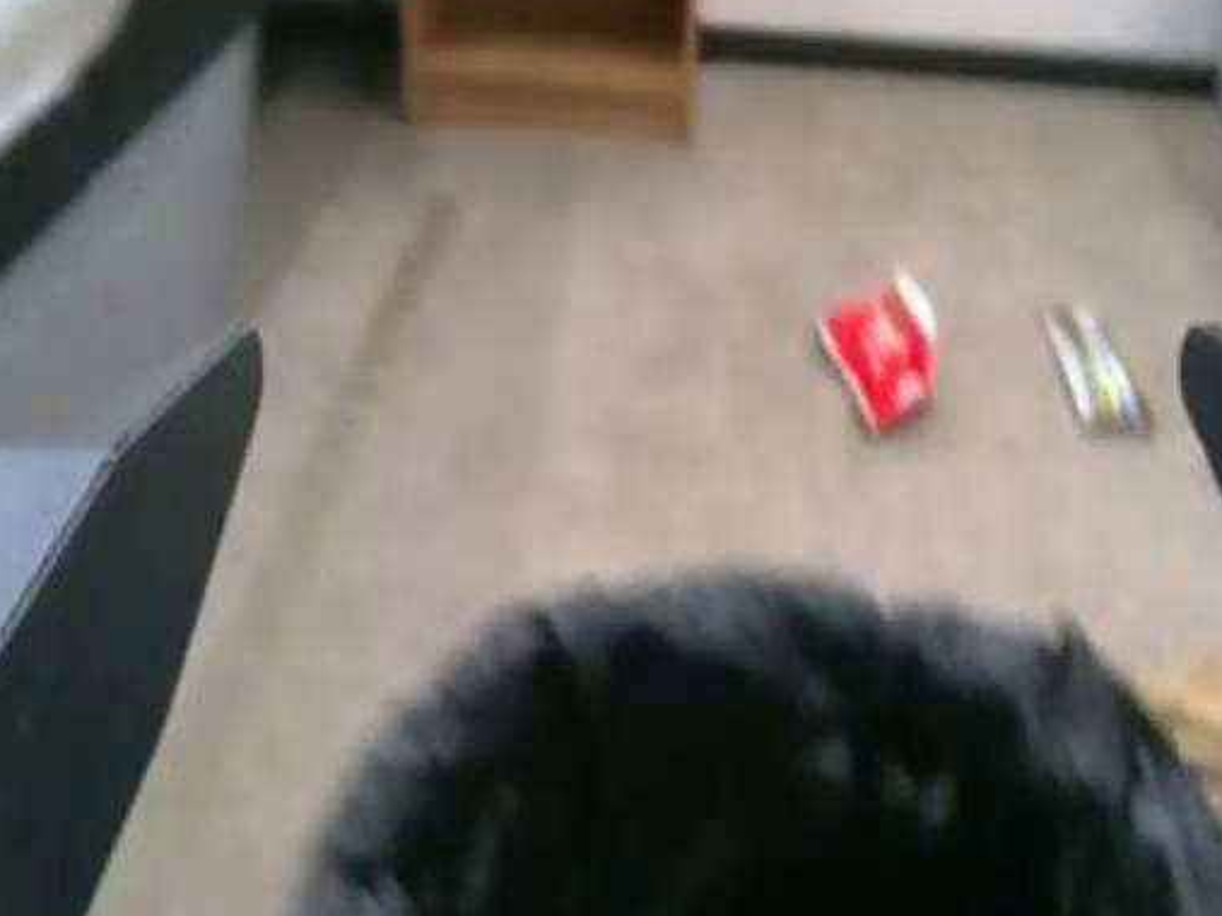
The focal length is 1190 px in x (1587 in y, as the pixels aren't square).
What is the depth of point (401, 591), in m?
0.903
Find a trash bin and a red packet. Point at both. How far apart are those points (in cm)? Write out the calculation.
Trash bin: pixel (733, 847), depth ≈ 45.4 cm
Red packet: pixel (878, 341), depth ≈ 113.2 cm
Offset across the image ≈ 25.5 cm
Depth offset = 113.2 - 45.4 = 67.8 cm
Total distance = sqrt(offset across the image^2 + depth offset^2) = sqrt(25.5^2 + 67.8^2) = 72.4 cm
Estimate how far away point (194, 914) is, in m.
0.680
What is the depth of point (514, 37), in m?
1.713
